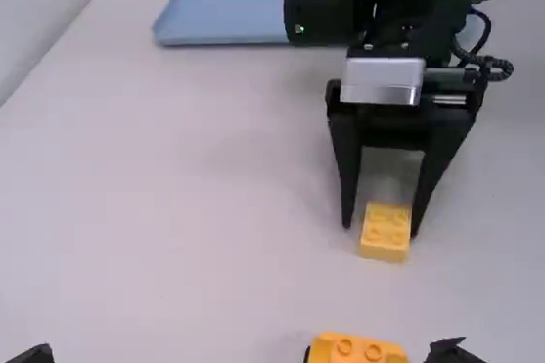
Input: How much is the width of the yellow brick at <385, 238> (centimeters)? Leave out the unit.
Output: 3.1
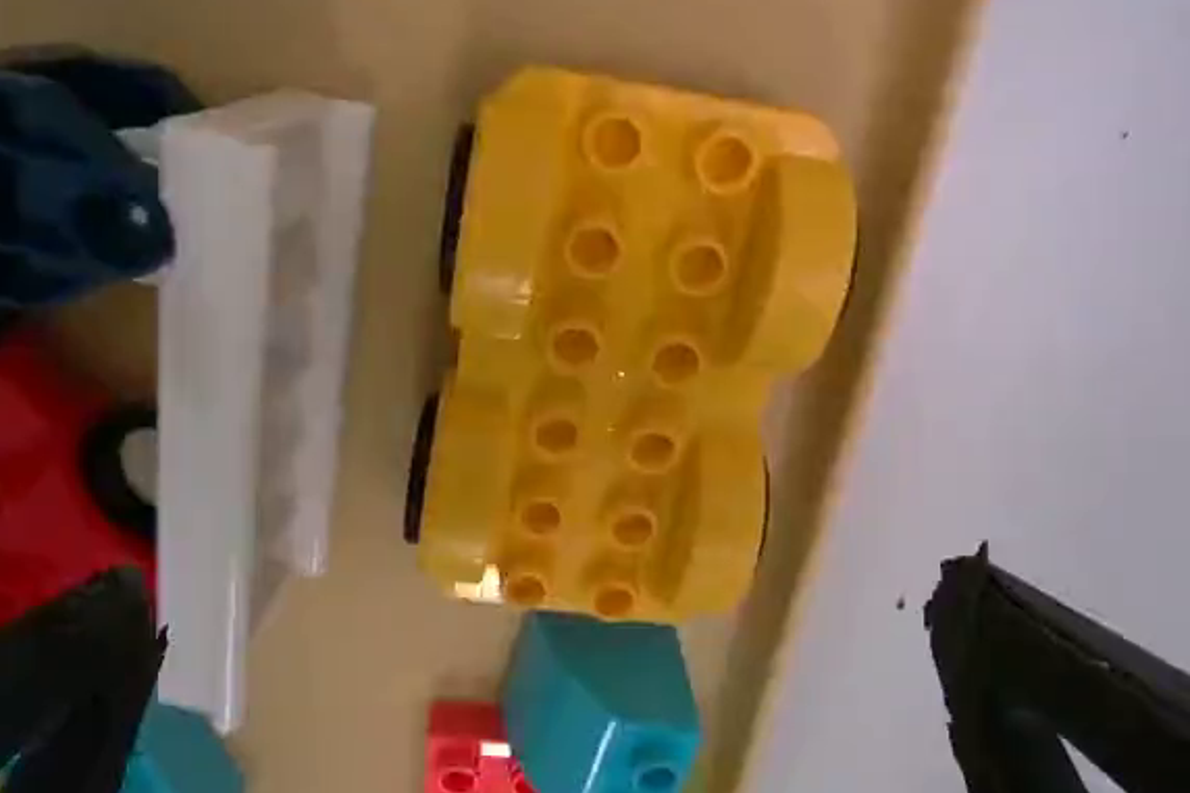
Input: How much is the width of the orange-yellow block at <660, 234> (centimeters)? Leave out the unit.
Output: 5.2
